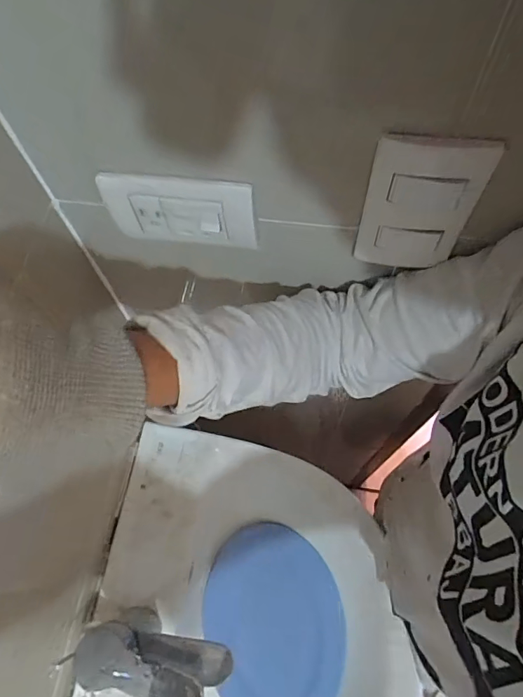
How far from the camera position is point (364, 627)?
58.6 cm

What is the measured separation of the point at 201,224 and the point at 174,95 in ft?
0.323

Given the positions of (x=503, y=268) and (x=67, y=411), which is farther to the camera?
(x=503, y=268)

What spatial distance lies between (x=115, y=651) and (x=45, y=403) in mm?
322

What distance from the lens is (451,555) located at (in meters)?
0.346

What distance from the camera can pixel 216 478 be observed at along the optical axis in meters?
0.615

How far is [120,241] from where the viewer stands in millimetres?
404

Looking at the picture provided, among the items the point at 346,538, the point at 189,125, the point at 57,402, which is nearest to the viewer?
the point at 57,402

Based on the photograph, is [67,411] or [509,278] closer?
[67,411]

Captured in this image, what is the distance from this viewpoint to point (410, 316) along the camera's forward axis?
0.345 metres

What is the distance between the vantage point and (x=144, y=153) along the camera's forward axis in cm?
30.8

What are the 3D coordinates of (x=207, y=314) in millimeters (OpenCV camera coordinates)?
(-37, -23, 316)

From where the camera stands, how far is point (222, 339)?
29.8 cm

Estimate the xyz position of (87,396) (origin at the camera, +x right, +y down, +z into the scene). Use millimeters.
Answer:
(-82, 23, 219)

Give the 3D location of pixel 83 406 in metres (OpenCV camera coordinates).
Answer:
(-0.084, 0.027, 0.217)

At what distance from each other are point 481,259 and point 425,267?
0.046 meters

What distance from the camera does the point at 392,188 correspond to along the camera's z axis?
288 millimetres

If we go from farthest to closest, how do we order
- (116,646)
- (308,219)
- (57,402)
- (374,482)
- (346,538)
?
(374,482) > (346,538) > (116,646) > (308,219) > (57,402)

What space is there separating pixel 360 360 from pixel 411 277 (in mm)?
75

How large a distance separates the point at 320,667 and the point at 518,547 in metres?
0.515

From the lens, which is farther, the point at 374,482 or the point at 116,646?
the point at 374,482

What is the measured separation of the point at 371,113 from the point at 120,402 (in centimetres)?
20.8

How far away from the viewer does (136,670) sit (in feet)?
1.320
